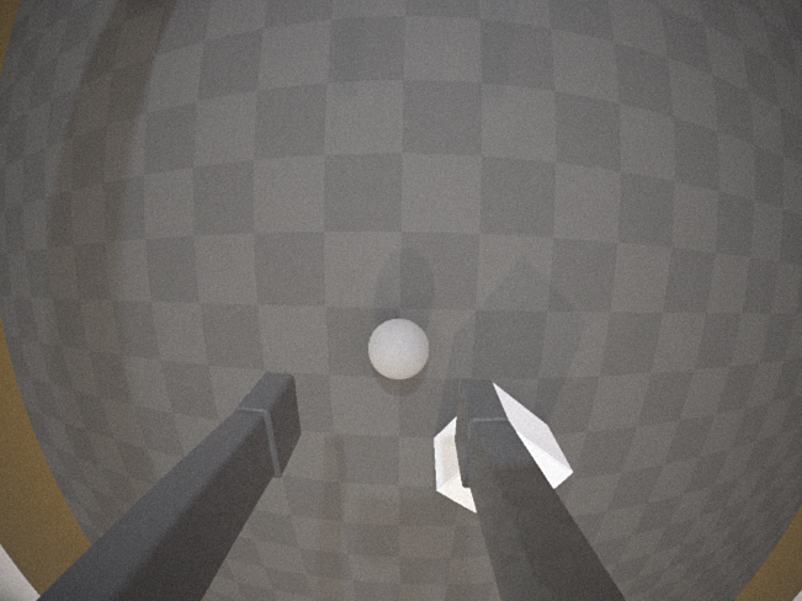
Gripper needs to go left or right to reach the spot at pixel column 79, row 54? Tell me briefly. The answer is left.
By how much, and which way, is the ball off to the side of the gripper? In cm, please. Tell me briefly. That's 0.5 centimetres to the right.
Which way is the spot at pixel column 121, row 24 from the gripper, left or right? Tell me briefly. Left, judging by the image.
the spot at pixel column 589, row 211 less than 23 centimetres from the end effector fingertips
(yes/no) Yes
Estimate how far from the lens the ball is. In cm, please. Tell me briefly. Its depth is about 14.9 centimetres.
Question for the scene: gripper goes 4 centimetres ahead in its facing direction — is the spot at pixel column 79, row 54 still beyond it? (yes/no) Yes
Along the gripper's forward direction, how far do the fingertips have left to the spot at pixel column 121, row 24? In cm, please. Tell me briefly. Approx. 7.6 centimetres.
